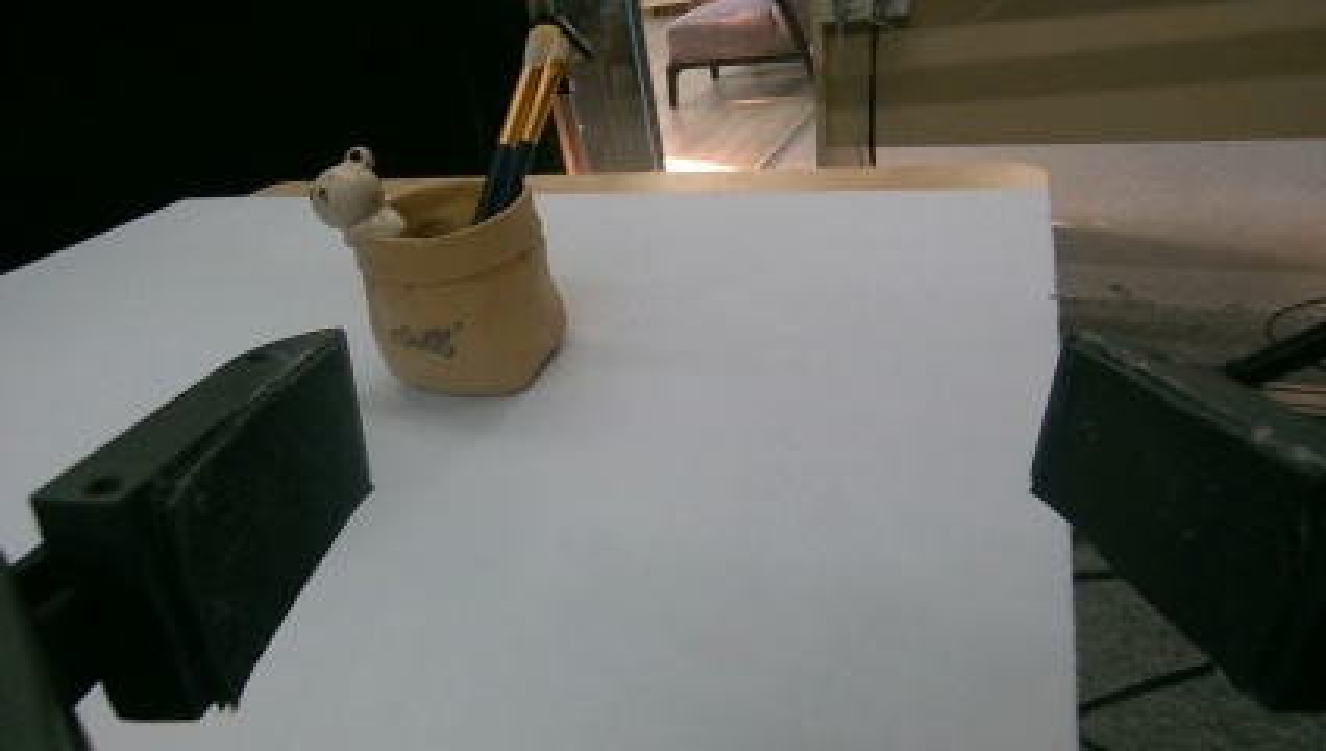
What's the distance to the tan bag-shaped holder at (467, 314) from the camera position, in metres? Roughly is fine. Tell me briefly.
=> The tan bag-shaped holder at (467, 314) appears at a camera distance of 0.27m.
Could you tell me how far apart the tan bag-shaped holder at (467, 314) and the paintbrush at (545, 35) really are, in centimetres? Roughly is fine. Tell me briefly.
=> The distance of the tan bag-shaped holder at (467, 314) from the paintbrush at (545, 35) is about 13cm.
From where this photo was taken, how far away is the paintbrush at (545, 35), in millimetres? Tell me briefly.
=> In this image, the depth of the paintbrush at (545, 35) is roughly 293mm.
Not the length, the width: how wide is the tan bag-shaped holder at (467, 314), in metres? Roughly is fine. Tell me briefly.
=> The tan bag-shaped holder at (467, 314) is approximately 0.08m in width.
